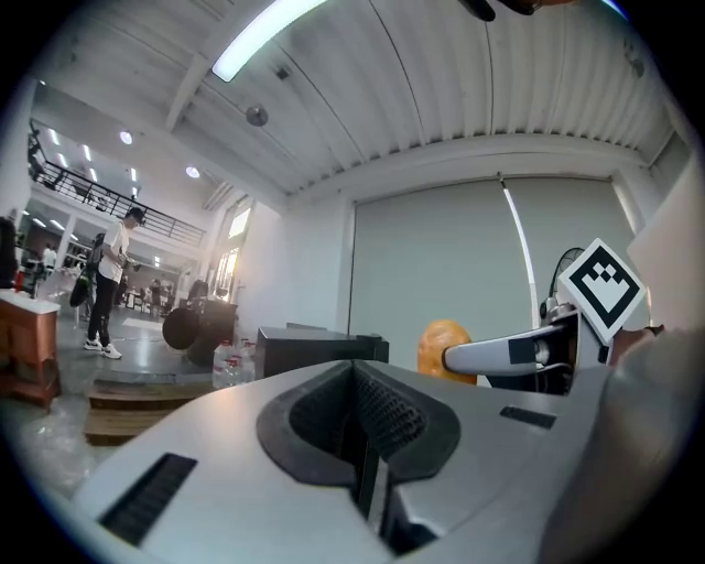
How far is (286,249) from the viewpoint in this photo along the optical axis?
2.333 meters

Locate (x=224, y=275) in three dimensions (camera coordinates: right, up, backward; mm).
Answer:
(-3433, 130, -3816)

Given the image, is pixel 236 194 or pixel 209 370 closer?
pixel 209 370

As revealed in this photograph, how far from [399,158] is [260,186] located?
1925 mm

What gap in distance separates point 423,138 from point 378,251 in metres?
1.404

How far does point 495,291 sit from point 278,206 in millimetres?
3006

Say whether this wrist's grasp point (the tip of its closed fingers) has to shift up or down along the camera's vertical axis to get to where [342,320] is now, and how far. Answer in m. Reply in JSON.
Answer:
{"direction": "down", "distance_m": 0.370}

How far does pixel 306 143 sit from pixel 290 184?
82.6cm

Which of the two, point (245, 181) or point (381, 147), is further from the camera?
point (245, 181)

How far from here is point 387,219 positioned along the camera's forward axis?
6.273ft

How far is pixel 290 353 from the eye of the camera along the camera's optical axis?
1.474 feet

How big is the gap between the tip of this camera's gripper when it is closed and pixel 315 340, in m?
0.431

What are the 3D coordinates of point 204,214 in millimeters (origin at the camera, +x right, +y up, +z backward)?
(-5316, 2392, -4573)

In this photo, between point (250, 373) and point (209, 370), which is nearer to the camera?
point (250, 373)

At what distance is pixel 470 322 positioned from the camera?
129.1 cm

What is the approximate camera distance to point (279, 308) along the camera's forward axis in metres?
2.147

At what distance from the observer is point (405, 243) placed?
1.741m

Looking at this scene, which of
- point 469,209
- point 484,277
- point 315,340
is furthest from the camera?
point 469,209

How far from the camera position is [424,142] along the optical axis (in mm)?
1477

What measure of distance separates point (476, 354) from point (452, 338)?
41 millimetres

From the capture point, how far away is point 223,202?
4.765m

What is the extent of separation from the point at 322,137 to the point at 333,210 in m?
0.892

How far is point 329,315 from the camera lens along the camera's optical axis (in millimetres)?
1719

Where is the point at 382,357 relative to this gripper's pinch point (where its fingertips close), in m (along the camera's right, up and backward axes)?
(0.101, -0.226, -0.461)

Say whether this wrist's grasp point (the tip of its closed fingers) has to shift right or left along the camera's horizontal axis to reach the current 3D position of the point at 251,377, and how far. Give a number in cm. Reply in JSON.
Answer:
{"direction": "left", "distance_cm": 103.8}

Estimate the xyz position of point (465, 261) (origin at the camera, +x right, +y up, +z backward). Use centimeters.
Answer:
(107.6, 18.4, -141.3)

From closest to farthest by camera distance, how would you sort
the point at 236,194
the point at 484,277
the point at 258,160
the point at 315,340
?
1. the point at 315,340
2. the point at 484,277
3. the point at 258,160
4. the point at 236,194
